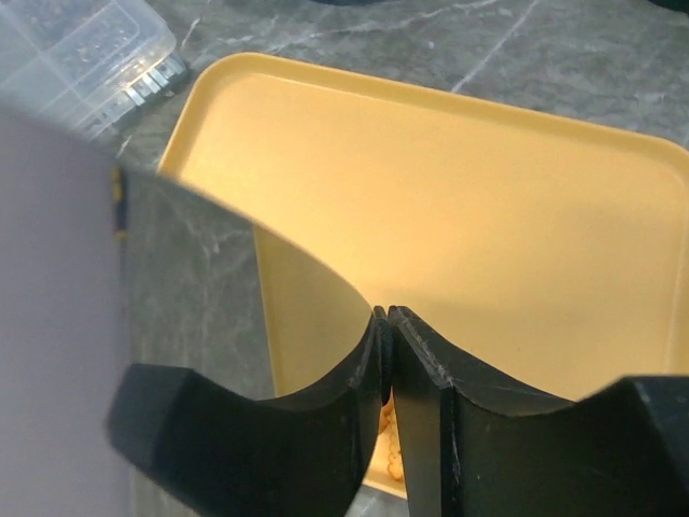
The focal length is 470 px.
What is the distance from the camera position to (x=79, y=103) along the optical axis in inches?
10.47

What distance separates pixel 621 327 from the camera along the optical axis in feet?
0.82

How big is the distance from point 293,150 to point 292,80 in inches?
2.00

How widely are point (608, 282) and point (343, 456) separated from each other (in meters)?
0.23

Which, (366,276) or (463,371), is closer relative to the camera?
(463,371)

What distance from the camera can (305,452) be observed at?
0.07 meters

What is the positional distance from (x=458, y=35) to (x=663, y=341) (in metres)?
0.22

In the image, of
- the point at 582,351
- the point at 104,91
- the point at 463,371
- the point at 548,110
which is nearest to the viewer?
the point at 463,371

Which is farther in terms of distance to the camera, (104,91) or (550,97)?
(550,97)

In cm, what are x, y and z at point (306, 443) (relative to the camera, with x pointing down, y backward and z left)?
(2.6, -6.5, 0.5)

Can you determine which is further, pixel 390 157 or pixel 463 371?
pixel 390 157

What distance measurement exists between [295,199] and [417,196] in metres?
0.07

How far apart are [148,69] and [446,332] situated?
235 mm

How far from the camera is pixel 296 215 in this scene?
278 millimetres

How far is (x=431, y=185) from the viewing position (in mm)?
278

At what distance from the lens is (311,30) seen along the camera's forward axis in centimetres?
31.6

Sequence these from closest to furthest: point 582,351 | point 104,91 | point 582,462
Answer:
point 582,462
point 582,351
point 104,91

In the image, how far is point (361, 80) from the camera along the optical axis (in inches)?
11.65

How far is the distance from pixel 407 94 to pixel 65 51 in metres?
0.21

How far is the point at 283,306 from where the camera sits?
253mm

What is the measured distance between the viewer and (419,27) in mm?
311

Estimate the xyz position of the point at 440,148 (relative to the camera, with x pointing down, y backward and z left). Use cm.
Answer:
(-6.7, -28.4, -5.8)

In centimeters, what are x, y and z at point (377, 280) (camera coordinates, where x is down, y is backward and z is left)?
(1.2, -26.4, -1.8)
